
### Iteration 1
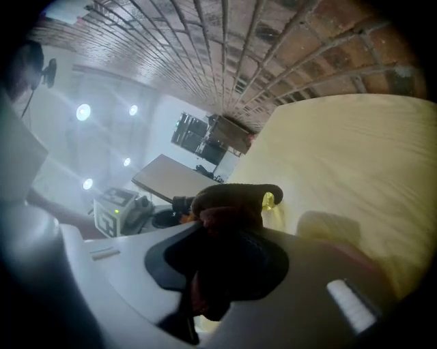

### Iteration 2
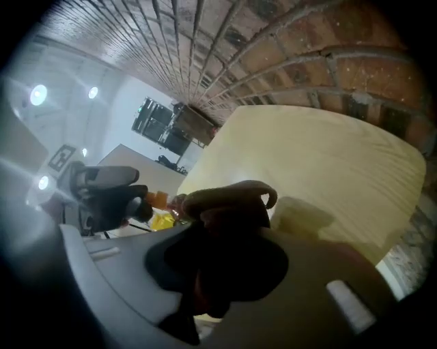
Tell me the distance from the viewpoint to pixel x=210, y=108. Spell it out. One hundred centimetres.
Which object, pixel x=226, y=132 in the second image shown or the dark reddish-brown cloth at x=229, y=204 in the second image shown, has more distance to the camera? Pixel x=226, y=132 in the second image shown.
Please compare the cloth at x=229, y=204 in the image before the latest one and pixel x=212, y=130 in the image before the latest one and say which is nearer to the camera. The cloth at x=229, y=204 in the image before the latest one.
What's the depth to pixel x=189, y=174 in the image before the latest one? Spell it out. Two hundred eleven centimetres.
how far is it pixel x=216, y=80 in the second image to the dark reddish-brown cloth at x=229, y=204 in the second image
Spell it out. Forty-seven centimetres.
